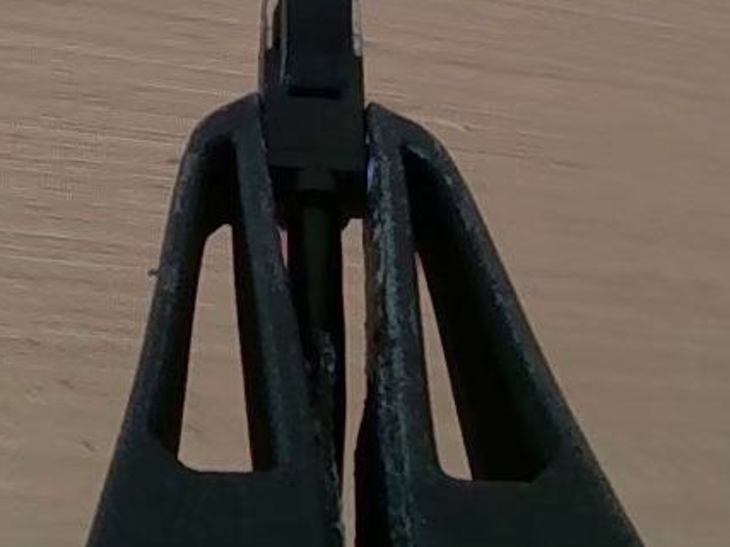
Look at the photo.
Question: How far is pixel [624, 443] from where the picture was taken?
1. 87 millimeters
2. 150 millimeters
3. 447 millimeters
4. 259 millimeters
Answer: 4.

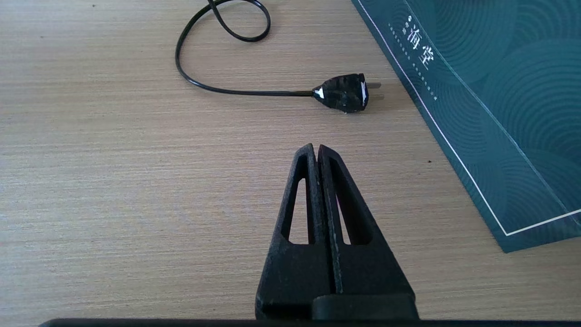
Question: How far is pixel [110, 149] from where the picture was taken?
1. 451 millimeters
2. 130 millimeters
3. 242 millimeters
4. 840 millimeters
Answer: 3.

